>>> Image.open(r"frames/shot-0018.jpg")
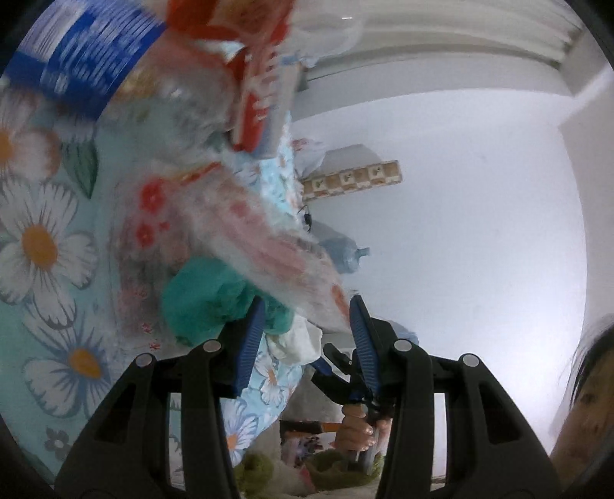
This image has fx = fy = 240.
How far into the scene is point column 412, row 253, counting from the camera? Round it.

about 5 feet

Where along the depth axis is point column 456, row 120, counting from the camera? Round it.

about 4 feet

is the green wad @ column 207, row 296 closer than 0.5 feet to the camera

yep

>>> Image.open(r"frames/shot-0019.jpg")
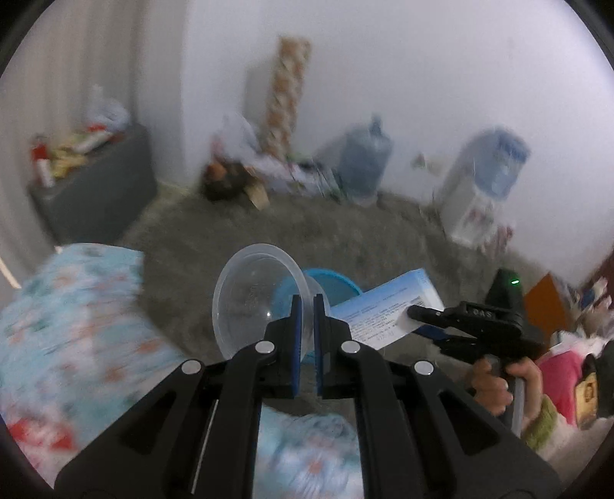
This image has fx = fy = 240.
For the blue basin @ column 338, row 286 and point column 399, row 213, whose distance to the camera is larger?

point column 399, row 213

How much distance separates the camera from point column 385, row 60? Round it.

about 3 feet

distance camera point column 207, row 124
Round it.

about 3 feet

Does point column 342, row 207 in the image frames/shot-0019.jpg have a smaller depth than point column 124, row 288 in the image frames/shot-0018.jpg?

nope

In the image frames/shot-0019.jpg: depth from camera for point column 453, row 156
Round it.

about 4 feet

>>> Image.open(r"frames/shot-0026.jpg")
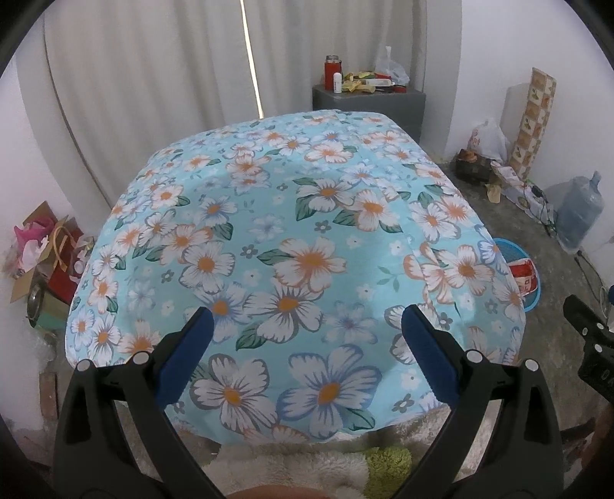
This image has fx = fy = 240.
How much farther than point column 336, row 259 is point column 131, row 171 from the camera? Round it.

about 3 feet

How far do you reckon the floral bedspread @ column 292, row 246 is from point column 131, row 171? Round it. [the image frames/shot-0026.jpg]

about 4 feet

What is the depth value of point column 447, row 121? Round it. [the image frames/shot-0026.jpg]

about 3 feet

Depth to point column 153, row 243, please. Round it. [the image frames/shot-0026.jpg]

about 1 foot

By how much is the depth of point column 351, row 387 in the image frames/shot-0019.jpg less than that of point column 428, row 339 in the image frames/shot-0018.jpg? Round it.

5 feet

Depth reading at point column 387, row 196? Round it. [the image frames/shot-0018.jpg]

about 5 feet

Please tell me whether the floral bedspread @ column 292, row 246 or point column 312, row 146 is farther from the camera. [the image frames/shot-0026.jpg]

point column 312, row 146

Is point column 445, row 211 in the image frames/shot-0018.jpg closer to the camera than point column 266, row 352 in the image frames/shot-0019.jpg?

nope

